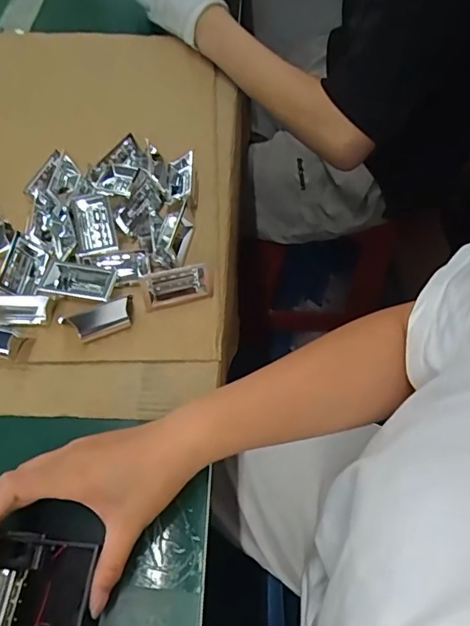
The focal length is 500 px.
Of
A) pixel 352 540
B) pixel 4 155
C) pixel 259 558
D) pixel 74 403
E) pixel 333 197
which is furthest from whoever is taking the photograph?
pixel 333 197

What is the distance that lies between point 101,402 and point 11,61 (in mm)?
501

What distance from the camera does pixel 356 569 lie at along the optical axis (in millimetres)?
287

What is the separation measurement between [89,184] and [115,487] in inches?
13.44

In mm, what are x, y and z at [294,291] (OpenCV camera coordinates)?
(157, -57, 1319)

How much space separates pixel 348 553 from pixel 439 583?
77mm

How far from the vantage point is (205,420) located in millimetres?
359

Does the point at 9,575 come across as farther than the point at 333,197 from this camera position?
No

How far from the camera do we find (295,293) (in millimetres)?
1321

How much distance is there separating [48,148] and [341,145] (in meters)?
0.407

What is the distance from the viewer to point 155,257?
48.0 cm

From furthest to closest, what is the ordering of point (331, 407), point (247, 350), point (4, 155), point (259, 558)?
point (247, 350) > point (4, 155) > point (259, 558) > point (331, 407)

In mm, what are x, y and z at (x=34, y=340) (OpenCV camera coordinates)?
(-177, 24, 440)

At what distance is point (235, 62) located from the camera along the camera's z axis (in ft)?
2.052

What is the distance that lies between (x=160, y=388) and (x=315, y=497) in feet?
0.792

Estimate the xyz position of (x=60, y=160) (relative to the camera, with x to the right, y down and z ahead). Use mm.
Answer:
(-189, -165, 543)

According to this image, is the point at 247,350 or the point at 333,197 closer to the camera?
the point at 333,197

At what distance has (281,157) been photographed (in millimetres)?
842

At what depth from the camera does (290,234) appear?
2.904ft

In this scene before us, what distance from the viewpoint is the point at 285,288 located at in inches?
51.62

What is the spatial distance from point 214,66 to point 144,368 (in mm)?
437

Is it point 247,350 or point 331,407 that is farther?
point 247,350

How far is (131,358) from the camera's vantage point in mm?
442
